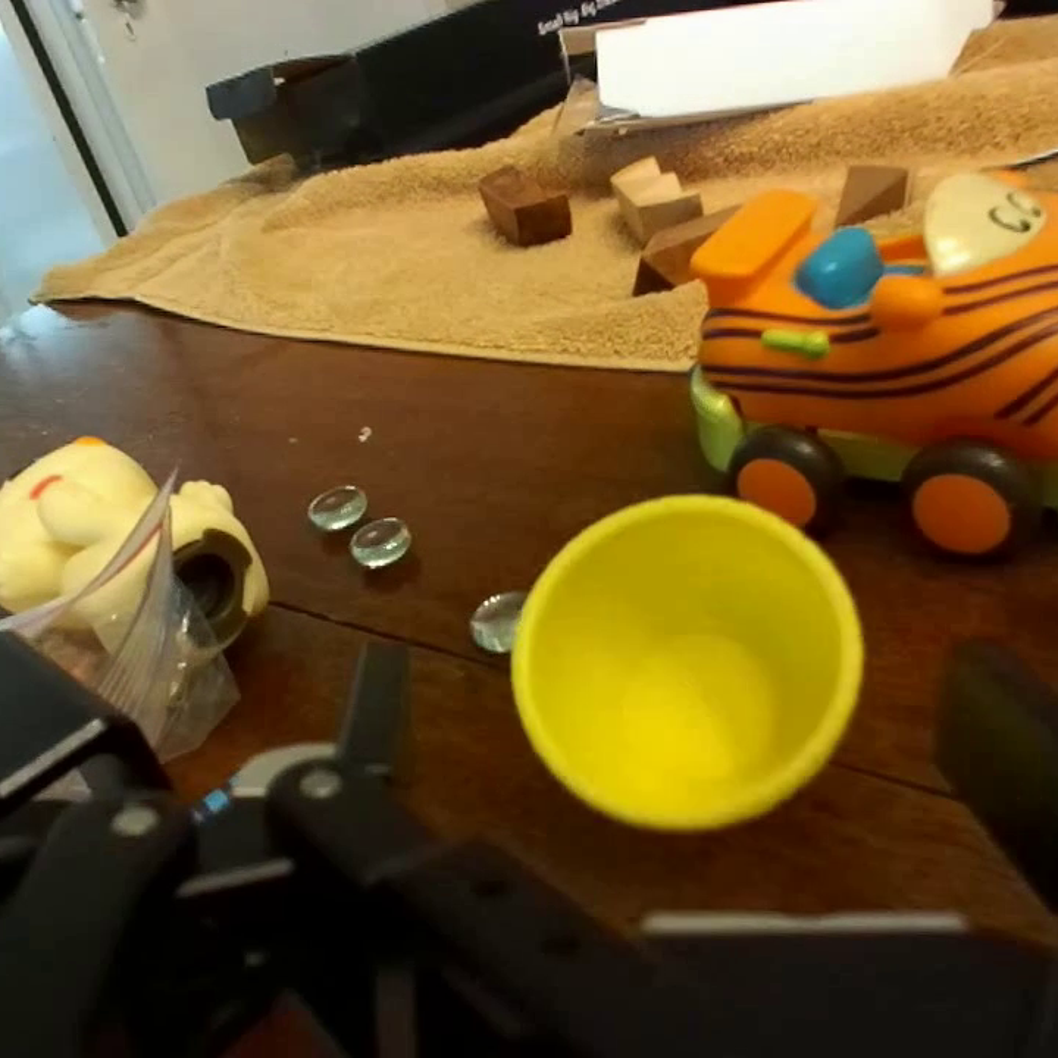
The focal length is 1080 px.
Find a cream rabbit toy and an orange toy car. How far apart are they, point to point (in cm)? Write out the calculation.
Cream rabbit toy: pixel (60, 512), depth: about 27.4 cm
Orange toy car: pixel (982, 362), depth: about 23.1 cm
Gap in the image plane: about 21.7 cm
Depth gap = 27.4 - 23.1 = 4.3 cm
Distance = sqrt(gap in the image plane^2 + depth gap^2) = sqrt(21.7^2 + 4.3^2) = 22.1 cm
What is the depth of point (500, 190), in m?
0.514
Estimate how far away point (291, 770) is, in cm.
11.9
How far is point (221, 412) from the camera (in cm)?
45.3
